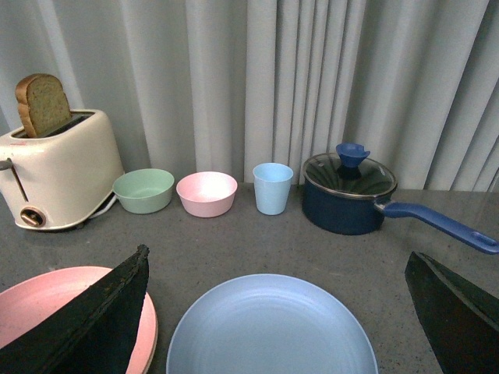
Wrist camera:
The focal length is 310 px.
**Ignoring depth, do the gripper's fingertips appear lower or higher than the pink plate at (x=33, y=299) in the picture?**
higher

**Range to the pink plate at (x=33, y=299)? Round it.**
39cm

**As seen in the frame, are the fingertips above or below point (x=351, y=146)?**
below

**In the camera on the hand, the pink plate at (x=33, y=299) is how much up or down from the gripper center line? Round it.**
down 25cm

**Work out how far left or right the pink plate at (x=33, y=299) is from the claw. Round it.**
left 29cm

